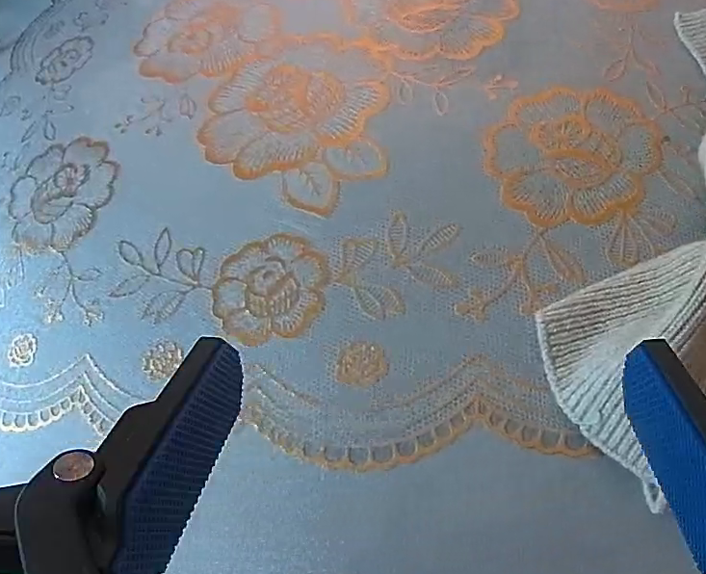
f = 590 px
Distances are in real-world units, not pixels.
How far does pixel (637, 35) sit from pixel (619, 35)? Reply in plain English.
In the real scene, pixel (619, 35) and pixel (637, 35) are separated by 0.011 m, point to point.
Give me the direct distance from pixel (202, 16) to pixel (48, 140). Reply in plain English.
Pixel (202, 16) and pixel (48, 140) sit about 0.143 m from each other.
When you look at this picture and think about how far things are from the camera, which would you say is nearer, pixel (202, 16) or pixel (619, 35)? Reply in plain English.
Between pixel (202, 16) and pixel (619, 35), the one that comes first in depth is pixel (619, 35).
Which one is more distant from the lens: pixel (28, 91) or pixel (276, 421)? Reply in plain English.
Seen from the camera, of pixel (28, 91) and pixel (276, 421) the further one is pixel (28, 91).
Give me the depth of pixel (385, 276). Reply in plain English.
The camera sees pixel (385, 276) at a depth of 0.265 m.
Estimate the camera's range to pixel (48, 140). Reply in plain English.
The camera depth at pixel (48, 140) is 0.366 m.
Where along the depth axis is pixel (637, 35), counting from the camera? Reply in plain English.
Looking through the camera, pixel (637, 35) is about 0.300 m away.
